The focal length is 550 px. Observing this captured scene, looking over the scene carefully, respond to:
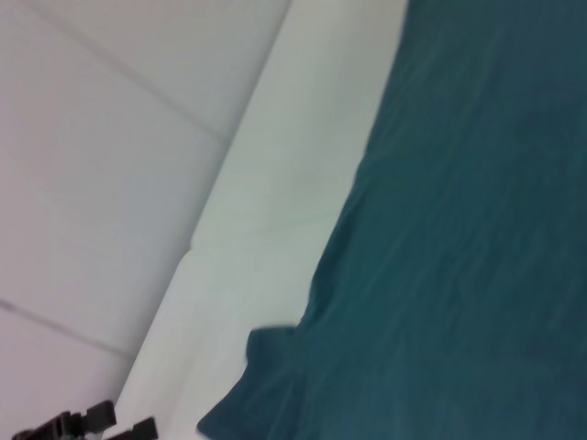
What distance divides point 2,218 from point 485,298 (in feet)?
2.131

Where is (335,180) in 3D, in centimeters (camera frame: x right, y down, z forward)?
(4.0, -4.7, 62.1)

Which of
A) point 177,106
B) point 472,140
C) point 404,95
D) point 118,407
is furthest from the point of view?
point 177,106

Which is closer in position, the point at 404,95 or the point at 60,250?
the point at 404,95

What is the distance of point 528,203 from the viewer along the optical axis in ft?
1.287

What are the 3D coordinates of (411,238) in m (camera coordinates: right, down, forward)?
(0.095, 0.014, 0.471)

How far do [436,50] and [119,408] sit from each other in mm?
621

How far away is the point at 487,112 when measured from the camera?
47.5 centimetres

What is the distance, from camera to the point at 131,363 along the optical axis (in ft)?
2.737

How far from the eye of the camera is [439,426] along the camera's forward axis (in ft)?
1.187

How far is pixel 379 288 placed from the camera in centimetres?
47.1

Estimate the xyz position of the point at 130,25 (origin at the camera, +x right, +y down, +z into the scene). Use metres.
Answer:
(-0.267, -0.313, 0.889)

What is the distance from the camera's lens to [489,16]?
1.778 ft

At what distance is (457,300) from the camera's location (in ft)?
1.313

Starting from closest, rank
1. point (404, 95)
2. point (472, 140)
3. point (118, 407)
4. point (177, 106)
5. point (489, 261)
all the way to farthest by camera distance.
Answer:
point (489, 261), point (472, 140), point (404, 95), point (118, 407), point (177, 106)

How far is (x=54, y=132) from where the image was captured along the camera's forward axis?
0.807 m

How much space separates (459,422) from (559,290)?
0.338ft

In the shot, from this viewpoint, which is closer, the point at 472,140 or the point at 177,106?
the point at 472,140

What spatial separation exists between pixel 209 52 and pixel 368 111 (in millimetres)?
435

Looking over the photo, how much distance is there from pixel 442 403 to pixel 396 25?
19.12 inches

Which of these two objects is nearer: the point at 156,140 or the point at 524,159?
the point at 524,159

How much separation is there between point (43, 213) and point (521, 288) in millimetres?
659

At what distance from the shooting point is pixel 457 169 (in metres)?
0.469
